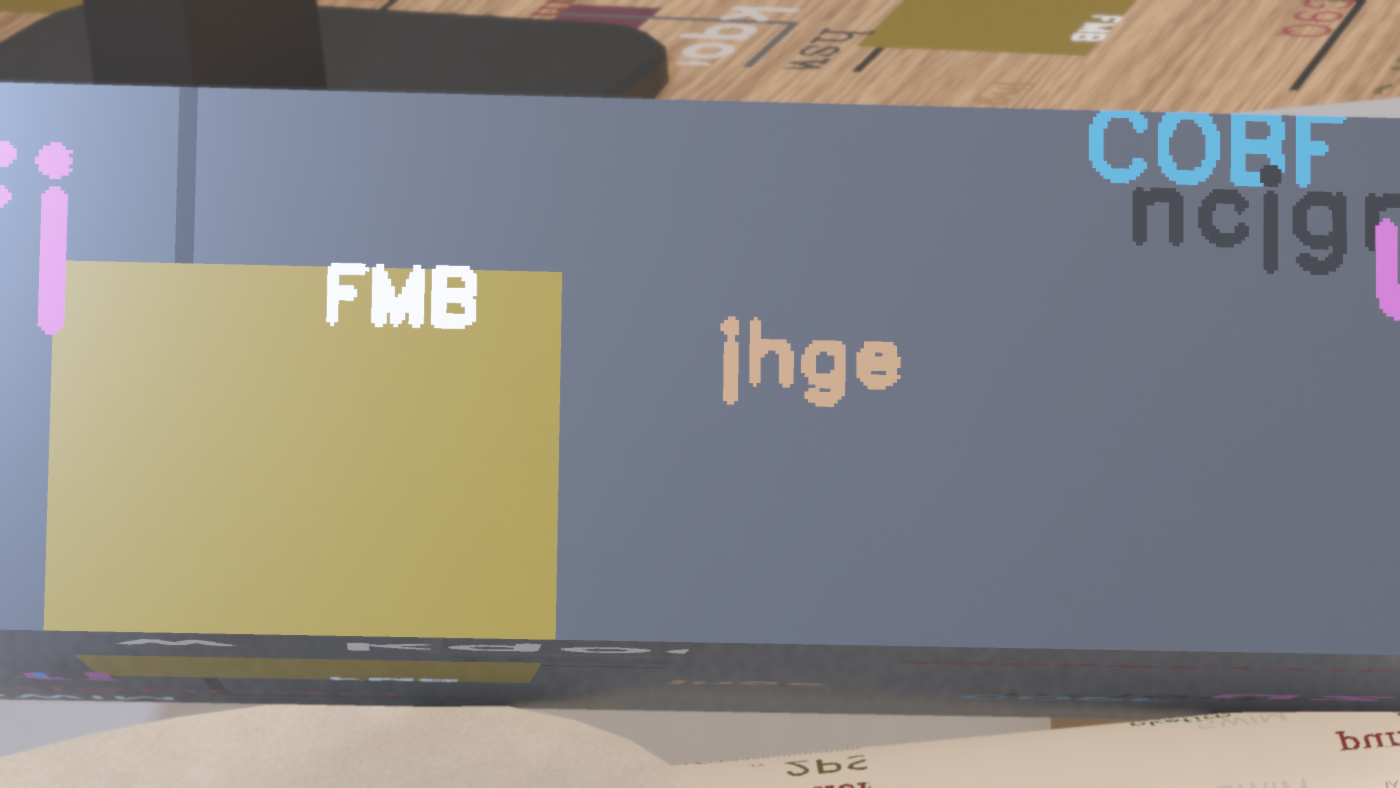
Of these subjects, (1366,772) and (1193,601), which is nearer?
(1193,601)

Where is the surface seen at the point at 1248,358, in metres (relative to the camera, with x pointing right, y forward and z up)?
(0.058, 0.491, 0.004)

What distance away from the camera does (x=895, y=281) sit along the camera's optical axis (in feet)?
1.606

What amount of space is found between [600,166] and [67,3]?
0.724m

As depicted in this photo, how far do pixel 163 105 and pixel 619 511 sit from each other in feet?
0.208

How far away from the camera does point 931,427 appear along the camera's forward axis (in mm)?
488

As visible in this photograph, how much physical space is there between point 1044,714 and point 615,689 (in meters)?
0.079

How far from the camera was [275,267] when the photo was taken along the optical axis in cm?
48.5

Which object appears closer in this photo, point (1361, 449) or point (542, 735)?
point (1361, 449)

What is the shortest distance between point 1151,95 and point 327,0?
0.759ft

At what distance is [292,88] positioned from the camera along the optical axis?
1.036 m

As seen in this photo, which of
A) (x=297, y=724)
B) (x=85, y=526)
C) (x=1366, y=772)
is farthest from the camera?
(x=297, y=724)

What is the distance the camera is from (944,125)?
49.2cm

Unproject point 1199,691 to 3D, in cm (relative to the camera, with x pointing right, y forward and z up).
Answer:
(6.1, 57.2, -3.6)

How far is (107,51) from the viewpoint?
39.49 inches

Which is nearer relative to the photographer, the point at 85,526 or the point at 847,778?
the point at 85,526

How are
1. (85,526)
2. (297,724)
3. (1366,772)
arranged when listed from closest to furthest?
(85,526)
(1366,772)
(297,724)

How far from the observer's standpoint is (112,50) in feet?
3.289

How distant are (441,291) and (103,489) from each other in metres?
0.040

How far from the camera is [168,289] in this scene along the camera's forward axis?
0.484m

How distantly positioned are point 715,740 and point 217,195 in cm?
29.6

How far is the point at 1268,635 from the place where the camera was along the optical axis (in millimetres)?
488

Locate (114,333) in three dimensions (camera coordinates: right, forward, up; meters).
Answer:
(-0.060, 0.483, 0.006)
